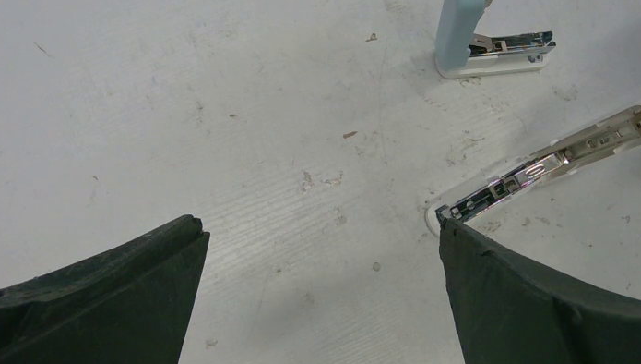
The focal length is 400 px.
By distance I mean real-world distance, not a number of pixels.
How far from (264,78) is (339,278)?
17.6cm

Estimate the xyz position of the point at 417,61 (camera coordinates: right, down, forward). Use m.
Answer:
(0.087, -0.108, 0.353)

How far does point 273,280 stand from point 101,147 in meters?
0.171

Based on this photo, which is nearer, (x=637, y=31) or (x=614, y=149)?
(x=614, y=149)

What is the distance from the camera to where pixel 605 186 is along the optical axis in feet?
1.133

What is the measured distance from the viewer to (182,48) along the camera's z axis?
338 mm

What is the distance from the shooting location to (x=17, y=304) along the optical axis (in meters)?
0.068

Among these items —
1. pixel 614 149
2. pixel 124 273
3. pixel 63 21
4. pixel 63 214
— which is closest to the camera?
pixel 124 273

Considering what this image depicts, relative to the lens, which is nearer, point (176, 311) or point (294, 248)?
point (176, 311)

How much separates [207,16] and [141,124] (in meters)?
0.109

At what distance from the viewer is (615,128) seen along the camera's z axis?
25.0cm

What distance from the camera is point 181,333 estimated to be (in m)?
0.130

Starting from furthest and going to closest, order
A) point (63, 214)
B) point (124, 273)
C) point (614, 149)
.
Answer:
1. point (63, 214)
2. point (614, 149)
3. point (124, 273)

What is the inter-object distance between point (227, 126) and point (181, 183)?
5.9 cm

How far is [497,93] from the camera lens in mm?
354

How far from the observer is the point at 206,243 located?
15.4 centimetres

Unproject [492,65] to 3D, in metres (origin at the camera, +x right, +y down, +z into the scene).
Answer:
(0.154, -0.104, 0.349)

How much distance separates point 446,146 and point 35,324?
320 millimetres

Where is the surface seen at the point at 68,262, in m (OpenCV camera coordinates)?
(-0.187, 0.060, 0.301)

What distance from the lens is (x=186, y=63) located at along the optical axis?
0.336m

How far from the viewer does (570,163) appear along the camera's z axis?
28.7 cm

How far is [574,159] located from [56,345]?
31.9cm

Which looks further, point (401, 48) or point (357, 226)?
point (401, 48)
